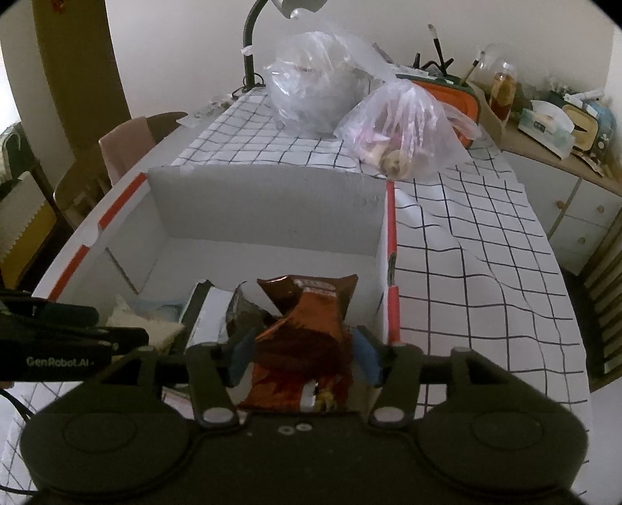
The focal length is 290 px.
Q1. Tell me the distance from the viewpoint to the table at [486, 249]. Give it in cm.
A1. The camera is 33.8 cm from the table at [486, 249].

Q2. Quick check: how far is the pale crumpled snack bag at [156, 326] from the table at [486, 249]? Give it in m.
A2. Roughly 0.401 m in a straight line.

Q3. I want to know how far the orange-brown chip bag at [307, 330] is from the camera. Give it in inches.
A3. 7.4 in or so.

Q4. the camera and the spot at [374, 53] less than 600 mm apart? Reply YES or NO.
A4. YES

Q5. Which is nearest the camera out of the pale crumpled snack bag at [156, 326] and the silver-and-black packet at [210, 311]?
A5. Pretty sure it's the pale crumpled snack bag.

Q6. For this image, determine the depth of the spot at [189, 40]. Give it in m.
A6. It's about 0.704 m away.

